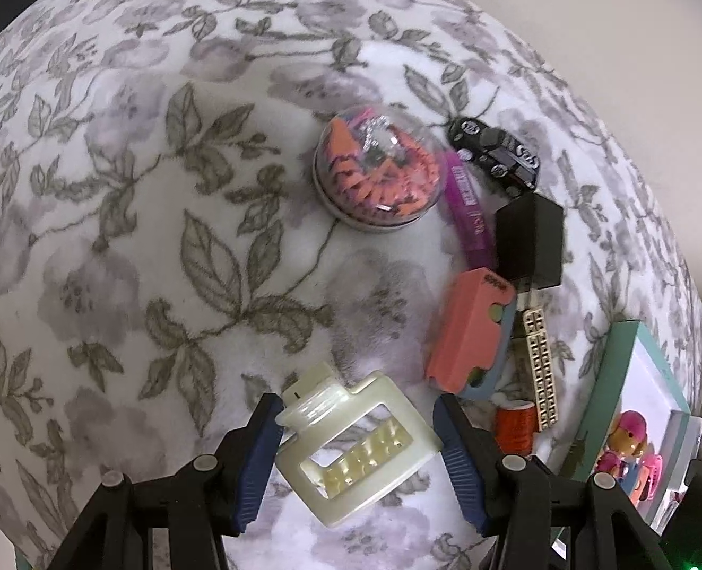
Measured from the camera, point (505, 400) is 18 cm away.
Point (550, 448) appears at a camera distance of 18 cm.
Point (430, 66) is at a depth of 21 cm.
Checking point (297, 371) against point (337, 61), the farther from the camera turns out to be point (337, 61).
